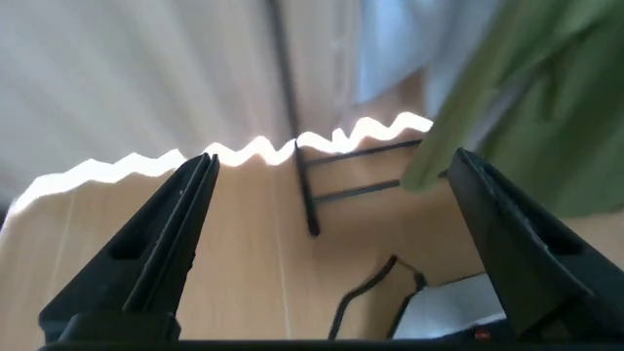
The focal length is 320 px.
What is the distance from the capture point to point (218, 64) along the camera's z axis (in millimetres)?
919

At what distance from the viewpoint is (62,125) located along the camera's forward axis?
1051 mm

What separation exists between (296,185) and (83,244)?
87.5 centimetres

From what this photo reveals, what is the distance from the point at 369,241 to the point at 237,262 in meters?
0.469

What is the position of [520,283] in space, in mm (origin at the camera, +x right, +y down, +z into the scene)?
(80, 41, 117)

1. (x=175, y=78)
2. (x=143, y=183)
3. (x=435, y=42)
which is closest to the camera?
(x=435, y=42)

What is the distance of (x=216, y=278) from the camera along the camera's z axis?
110.7 centimetres

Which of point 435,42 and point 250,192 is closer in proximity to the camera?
point 435,42

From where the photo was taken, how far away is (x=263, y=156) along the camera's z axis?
1.324 m

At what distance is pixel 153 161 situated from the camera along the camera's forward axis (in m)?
1.316

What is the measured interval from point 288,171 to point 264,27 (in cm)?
58.3

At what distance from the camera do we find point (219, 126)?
115.3 cm

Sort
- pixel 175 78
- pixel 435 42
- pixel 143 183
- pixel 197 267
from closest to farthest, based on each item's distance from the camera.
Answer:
pixel 435 42, pixel 175 78, pixel 197 267, pixel 143 183

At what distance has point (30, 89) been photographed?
90.3 cm

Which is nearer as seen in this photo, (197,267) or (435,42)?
(435,42)

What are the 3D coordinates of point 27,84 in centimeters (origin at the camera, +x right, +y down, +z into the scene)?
(-77.6, -25.1, 88.8)

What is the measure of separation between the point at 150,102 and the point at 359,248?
2.755 ft

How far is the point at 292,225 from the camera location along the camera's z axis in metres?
1.171

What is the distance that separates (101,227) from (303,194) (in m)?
0.827

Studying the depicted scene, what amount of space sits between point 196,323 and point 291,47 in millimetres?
922

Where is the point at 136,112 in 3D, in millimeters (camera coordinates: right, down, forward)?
(-559, -203, 1047)

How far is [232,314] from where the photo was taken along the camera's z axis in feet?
3.418

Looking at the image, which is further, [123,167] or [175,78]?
[123,167]
